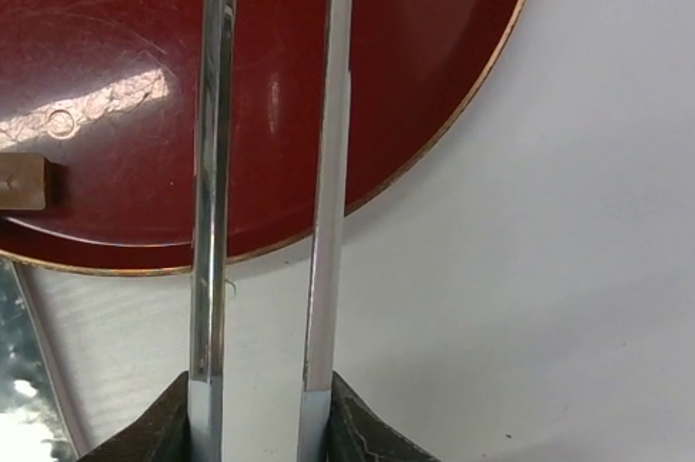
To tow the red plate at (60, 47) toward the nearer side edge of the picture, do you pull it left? yes
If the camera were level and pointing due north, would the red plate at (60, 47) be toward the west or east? west
